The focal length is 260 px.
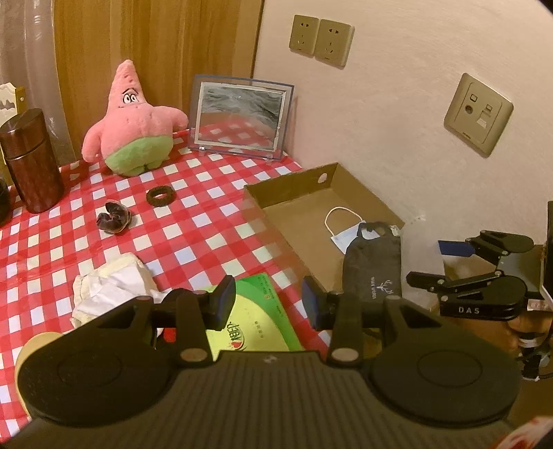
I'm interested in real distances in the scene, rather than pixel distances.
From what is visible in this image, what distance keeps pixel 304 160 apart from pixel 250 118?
0.159 meters

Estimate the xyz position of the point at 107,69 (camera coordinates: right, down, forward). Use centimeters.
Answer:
(-35.4, -32.7, 41.1)

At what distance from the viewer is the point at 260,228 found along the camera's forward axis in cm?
39.9

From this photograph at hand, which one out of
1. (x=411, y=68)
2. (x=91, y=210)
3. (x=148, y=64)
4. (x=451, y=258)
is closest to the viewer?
(x=411, y=68)

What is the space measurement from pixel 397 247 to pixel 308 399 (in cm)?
35.0

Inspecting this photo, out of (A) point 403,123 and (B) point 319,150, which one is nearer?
(A) point 403,123

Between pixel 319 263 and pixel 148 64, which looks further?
pixel 148 64

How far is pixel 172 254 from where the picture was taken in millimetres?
376

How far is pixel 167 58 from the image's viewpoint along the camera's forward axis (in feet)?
1.576

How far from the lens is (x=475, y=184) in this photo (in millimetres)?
278

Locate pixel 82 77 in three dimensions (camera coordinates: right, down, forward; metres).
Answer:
(-0.405, -0.307, 0.387)

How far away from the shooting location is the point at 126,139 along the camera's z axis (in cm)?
41.8

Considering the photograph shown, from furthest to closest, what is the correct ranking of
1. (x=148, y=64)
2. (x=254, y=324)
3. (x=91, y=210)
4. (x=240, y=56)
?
(x=240, y=56) > (x=148, y=64) > (x=91, y=210) > (x=254, y=324)

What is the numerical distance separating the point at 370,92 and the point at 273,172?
266mm

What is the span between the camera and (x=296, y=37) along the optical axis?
0.457 meters

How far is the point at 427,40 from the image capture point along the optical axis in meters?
0.253

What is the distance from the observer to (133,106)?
0.424 m

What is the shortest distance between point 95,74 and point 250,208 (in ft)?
1.505

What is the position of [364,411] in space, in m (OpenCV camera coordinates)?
(0.020, 0.040, 0.039)

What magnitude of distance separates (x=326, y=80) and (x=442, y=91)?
242 mm

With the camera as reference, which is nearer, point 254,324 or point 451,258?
point 254,324

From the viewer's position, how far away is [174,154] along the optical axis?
21.72 inches

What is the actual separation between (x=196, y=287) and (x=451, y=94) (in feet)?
1.483
